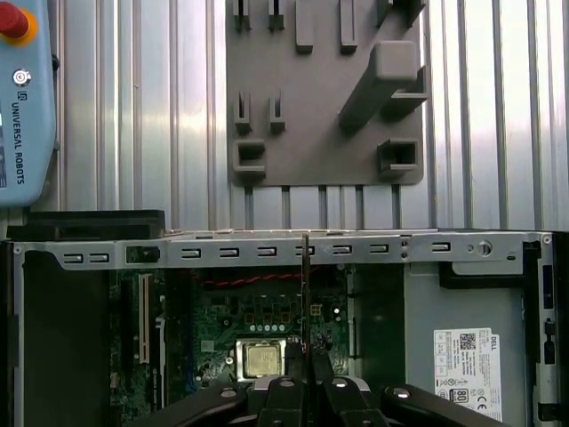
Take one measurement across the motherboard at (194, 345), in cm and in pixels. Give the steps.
Actual size ≈ 24.1 cm
Endpoints: (111, 347), (348, 344)
Size in pixels = √((348 - 111)² + (347 - 344)²) = 237 px
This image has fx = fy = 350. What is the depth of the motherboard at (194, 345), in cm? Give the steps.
Depth = focal length · actual size / size in pixels = 350 · 24.1 / 237 = 35.6 cm
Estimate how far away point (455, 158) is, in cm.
38.1
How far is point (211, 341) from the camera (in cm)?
35.8
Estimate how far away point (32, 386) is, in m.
0.22
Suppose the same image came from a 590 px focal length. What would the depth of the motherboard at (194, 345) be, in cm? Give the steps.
Depth = focal length · actual size / size in pixels = 590 · 24.1 / 237 = 60.0 cm
